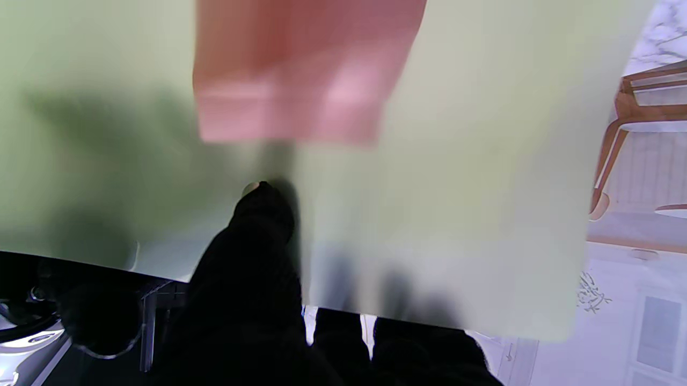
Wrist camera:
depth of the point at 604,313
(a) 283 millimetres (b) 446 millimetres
b
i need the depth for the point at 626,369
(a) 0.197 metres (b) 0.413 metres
b
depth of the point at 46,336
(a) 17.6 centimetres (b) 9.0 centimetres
a
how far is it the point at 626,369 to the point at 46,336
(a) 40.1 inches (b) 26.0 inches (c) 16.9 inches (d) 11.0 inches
b
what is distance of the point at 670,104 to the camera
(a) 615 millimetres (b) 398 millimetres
b
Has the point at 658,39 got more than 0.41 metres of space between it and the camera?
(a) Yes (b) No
b
